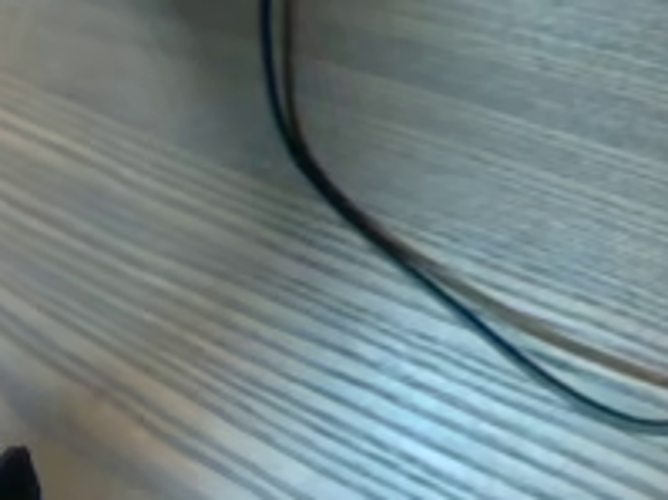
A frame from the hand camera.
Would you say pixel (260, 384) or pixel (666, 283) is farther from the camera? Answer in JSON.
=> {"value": "pixel (260, 384)"}
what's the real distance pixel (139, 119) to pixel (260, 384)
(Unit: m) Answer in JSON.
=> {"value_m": 0.106}
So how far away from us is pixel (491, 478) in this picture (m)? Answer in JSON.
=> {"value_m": 0.342}
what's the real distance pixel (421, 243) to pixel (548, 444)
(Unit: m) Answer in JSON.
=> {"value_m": 0.072}
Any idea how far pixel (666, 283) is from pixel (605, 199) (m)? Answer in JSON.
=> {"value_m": 0.028}
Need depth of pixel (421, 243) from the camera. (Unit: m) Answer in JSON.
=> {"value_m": 0.341}
